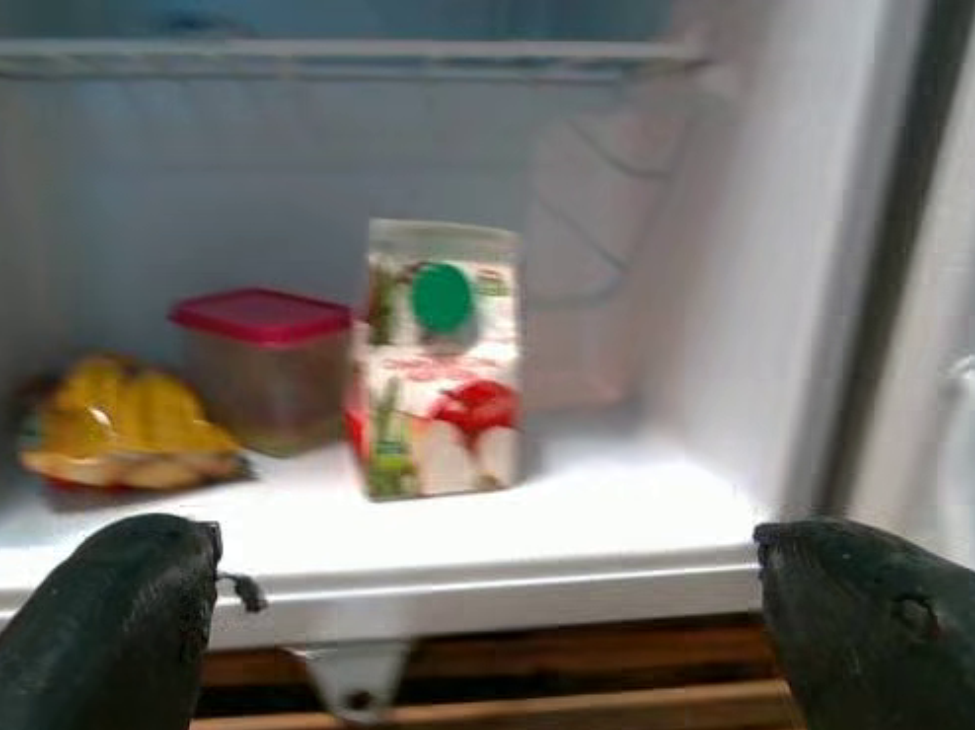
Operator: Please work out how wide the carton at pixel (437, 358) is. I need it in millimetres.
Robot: roughly 72 millimetres
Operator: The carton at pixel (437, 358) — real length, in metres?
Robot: roughly 0.119 metres
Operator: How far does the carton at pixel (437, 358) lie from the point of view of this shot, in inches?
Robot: roughly 13.5 inches
